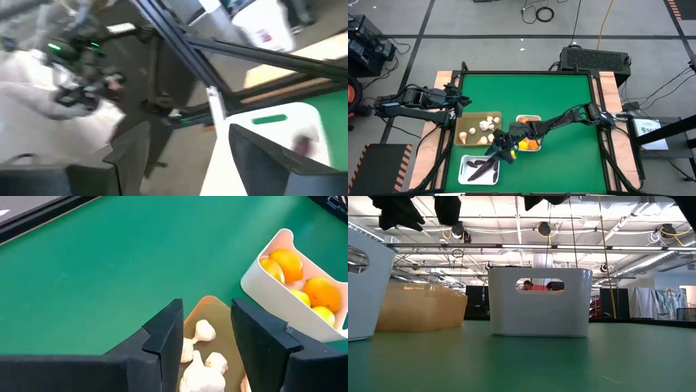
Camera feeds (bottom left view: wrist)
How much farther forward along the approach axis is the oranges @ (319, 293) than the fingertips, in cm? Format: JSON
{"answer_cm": 27.6}
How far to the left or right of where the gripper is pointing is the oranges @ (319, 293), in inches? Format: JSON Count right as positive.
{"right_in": 9.5}
